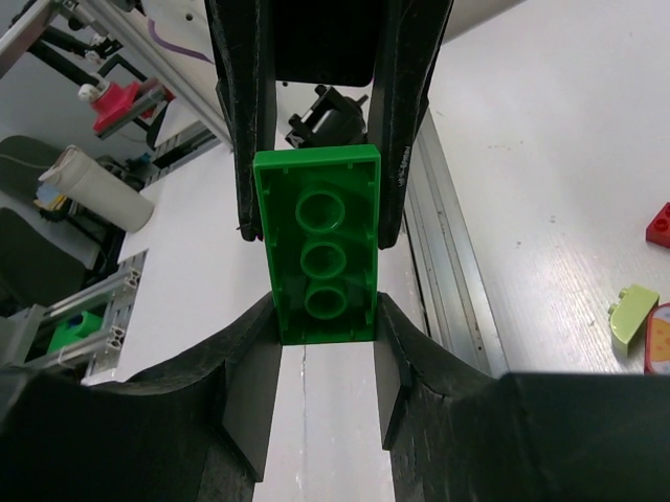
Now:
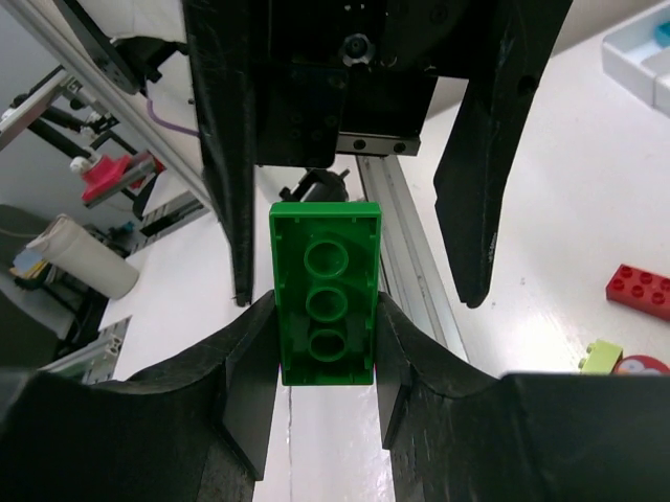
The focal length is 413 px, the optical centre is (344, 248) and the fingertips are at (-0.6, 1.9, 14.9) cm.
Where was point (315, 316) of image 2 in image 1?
[311, 274]
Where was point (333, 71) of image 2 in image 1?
out of view
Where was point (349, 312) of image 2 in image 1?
[347, 267]
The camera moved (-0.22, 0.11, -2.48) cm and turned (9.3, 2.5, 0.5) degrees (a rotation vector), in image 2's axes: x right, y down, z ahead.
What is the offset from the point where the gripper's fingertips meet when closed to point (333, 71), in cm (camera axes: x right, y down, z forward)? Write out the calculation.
Same point in image 1: out of view, so can't triangulate
Depth ≈ 16.1 cm
Right of the camera = (x - centre x) × depth / focal length = (333 - 344) × 16.1 / 413 = -0.4 cm
Down from the camera = (y - centre y) × depth / focal length = (71 - 248) × 16.1 / 413 = -6.9 cm
Offset = (right, down, depth) - fingertips = (-0.4, -6.9, 16.1) - (-0.6, 1.9, 14.9) = (0.2, -8.8, 1.2) cm
Is that point where the fingertips would close? no
